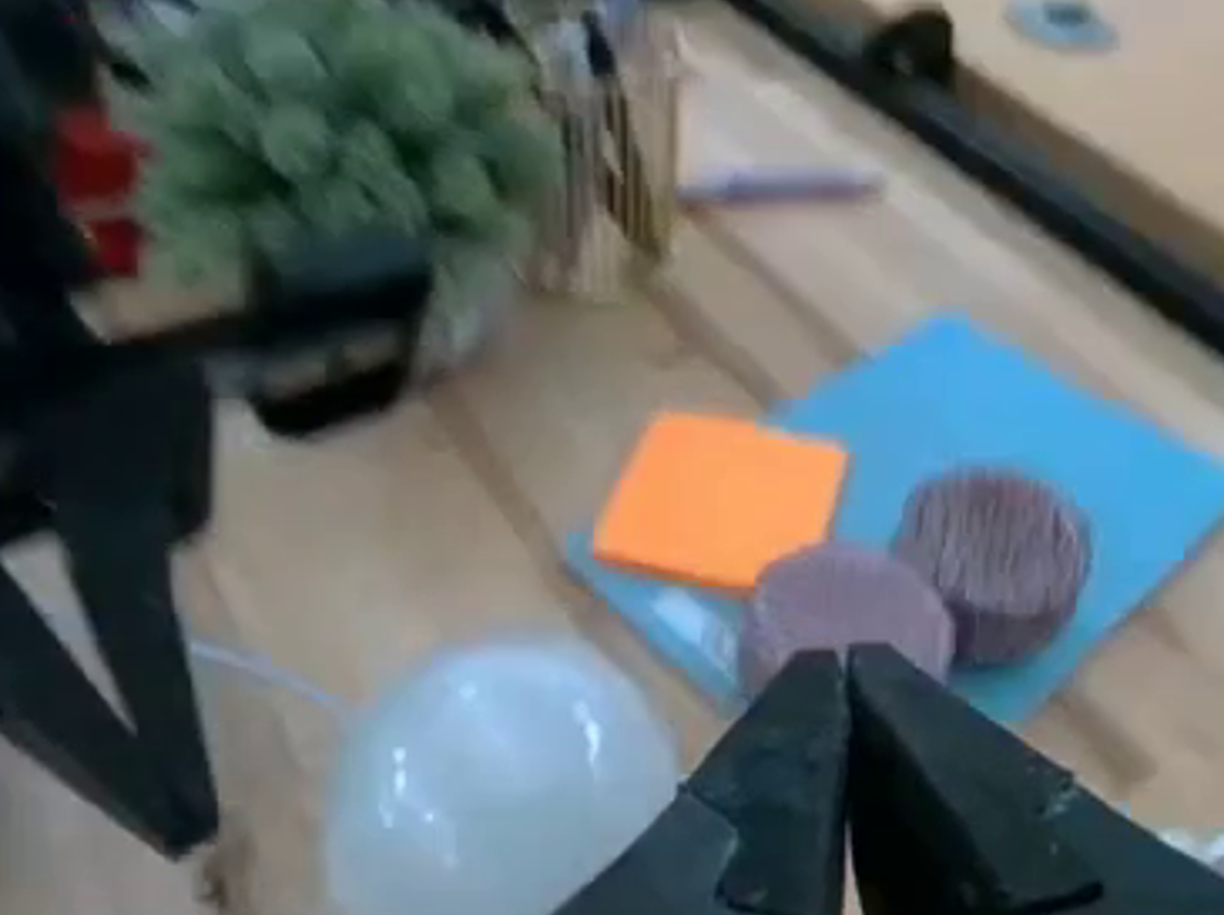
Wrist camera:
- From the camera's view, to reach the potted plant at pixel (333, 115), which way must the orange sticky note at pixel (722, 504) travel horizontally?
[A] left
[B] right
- A
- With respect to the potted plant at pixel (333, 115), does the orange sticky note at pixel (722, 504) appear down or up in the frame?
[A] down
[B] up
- A
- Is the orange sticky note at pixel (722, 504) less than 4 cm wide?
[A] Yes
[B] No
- B
